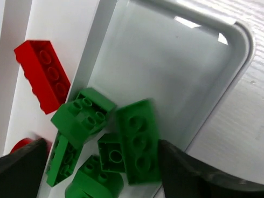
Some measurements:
* **the white tray seen at [239, 34] offset from the fingertips along pointing direction:** 3.4cm.
* **side shift to align with the white tray seen at [239, 34]:** Right: 8.1cm.
